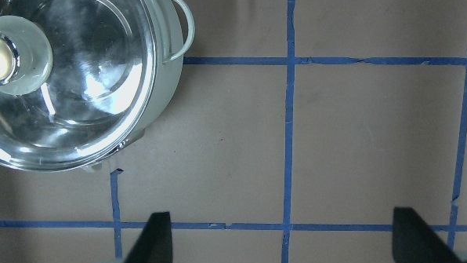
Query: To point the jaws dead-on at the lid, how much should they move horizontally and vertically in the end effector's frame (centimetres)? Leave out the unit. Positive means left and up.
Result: [22.7, 7.2]
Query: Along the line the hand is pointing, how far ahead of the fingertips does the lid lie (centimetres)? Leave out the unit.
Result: 29.8
